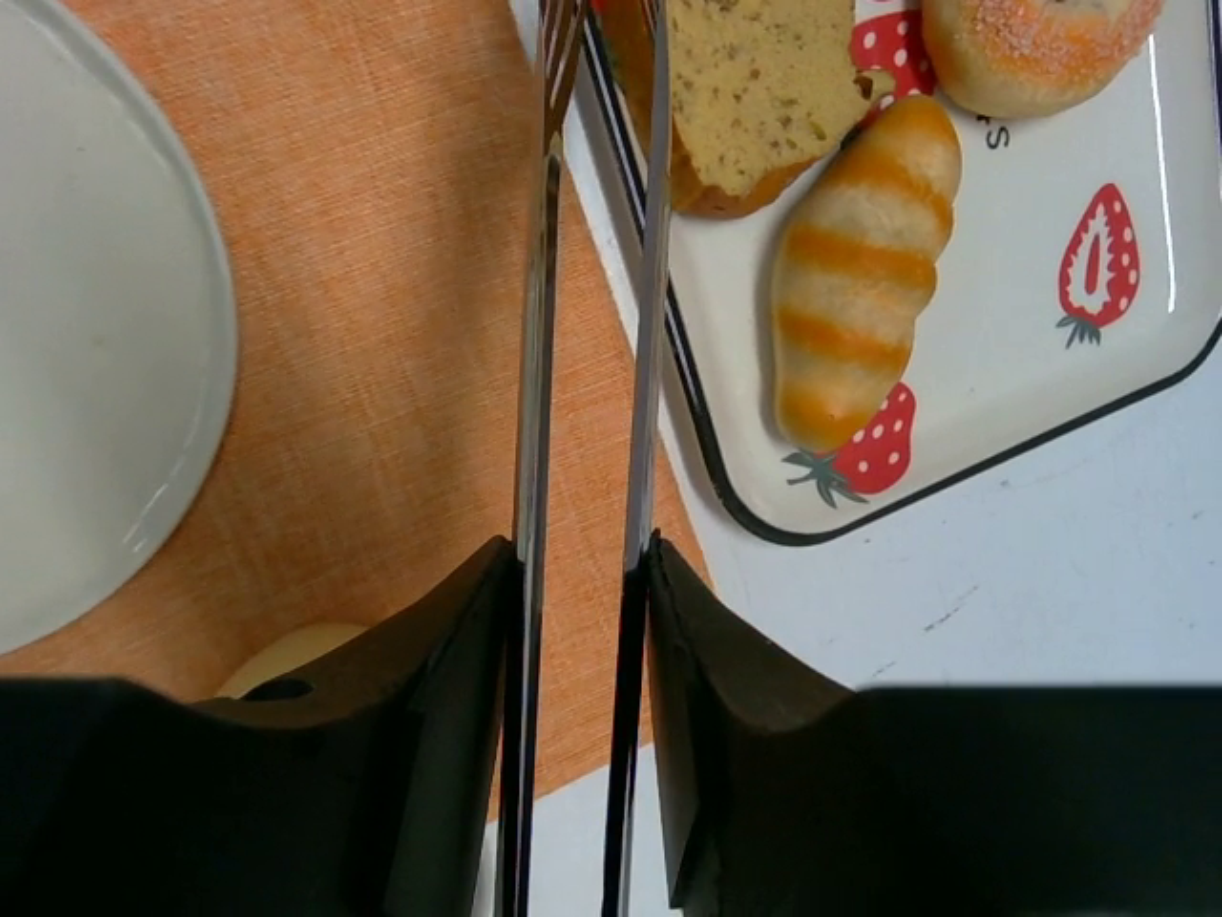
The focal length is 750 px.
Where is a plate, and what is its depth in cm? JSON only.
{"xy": [117, 291], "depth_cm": 21.1}
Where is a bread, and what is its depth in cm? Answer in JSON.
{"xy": [863, 239], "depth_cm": 25.2}
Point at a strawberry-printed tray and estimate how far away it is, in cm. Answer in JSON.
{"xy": [1075, 304], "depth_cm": 32.6}
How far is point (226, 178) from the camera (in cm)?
21.8
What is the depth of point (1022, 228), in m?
0.31
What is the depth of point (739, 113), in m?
0.24
